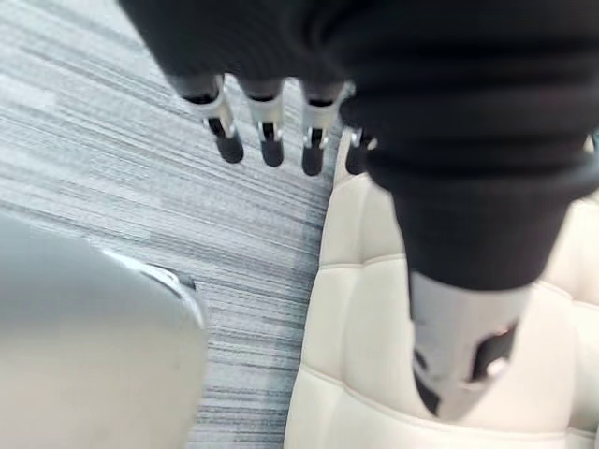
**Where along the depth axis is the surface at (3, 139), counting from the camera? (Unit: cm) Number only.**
46.6

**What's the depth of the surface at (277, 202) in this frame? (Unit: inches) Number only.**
26.0

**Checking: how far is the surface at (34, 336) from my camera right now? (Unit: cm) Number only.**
10.1

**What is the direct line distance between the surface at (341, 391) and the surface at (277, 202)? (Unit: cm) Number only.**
40.9

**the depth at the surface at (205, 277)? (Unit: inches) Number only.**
22.3

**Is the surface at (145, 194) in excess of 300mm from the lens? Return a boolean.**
true

